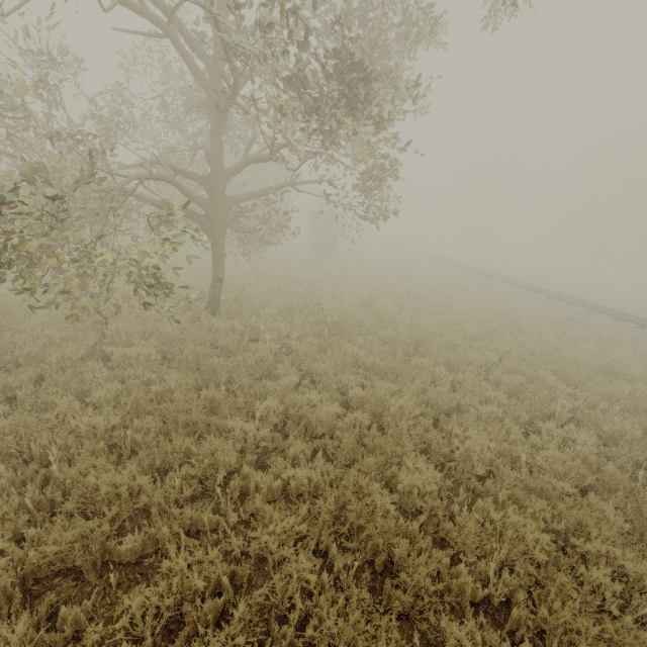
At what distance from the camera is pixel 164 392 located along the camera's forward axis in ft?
19.8

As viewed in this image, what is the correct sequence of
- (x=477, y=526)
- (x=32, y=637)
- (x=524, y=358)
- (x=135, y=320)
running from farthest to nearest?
(x=524, y=358) → (x=135, y=320) → (x=477, y=526) → (x=32, y=637)

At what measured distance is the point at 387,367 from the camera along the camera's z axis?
7.70 metres

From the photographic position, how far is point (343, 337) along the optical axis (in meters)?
9.49

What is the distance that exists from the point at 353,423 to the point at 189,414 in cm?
276

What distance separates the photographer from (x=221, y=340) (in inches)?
303

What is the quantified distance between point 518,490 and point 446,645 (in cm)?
254

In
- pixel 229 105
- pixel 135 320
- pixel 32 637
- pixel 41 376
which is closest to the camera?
pixel 32 637

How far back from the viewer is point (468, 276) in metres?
24.3

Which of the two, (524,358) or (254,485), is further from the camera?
(524,358)

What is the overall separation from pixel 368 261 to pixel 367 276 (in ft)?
18.3

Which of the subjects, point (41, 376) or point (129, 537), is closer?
point (129, 537)

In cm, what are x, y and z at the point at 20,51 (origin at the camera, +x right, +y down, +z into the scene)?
(-569, -512, 608)

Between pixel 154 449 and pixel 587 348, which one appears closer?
pixel 154 449

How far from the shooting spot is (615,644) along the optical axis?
116 inches

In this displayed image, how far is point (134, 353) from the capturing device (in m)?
6.84

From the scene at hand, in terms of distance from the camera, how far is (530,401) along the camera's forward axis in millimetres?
7016

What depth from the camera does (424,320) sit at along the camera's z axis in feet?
38.2

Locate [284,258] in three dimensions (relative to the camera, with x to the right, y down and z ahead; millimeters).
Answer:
(-2521, -4223, 20953)

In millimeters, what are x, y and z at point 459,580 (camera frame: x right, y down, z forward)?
(1454, 2751, 3459)
